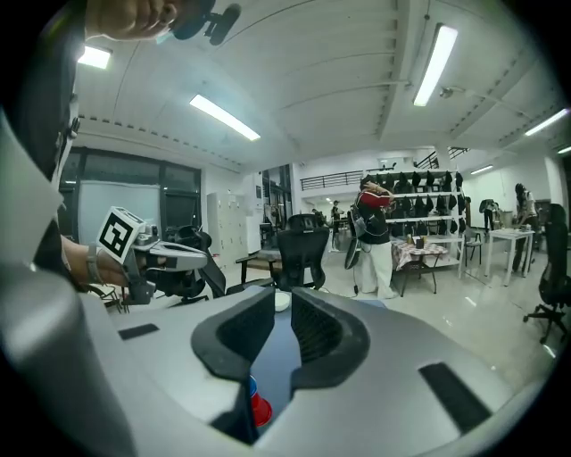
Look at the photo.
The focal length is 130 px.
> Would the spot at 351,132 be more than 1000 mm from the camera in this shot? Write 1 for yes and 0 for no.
1
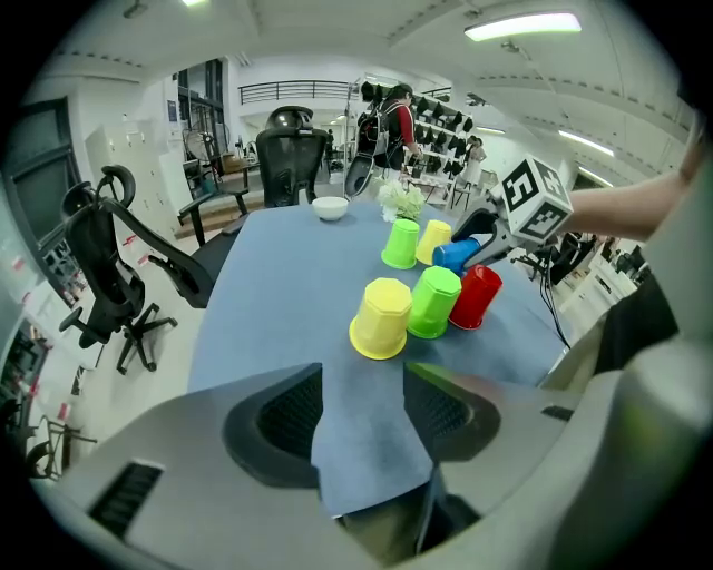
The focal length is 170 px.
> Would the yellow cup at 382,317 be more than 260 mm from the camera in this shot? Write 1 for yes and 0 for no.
0
